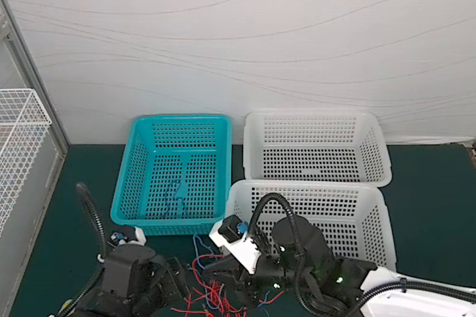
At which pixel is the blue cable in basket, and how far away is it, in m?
(189, 192), 1.134 m
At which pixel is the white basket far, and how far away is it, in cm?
(342, 147), 123.3 cm
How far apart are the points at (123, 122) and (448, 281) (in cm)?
92.5
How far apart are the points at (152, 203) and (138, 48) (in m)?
0.382
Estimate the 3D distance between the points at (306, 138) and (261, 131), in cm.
12.9
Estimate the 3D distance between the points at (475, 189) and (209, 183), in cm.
70.8
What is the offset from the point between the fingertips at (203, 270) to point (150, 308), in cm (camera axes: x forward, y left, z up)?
-10.3, 6.5, -3.8
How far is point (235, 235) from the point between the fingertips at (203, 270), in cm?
13.5
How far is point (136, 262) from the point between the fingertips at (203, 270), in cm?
18.3
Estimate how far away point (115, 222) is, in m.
0.963
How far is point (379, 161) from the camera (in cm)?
110.4
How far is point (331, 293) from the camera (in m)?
0.610
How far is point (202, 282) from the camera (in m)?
0.823
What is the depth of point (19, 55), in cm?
101.8
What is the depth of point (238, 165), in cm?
106.9
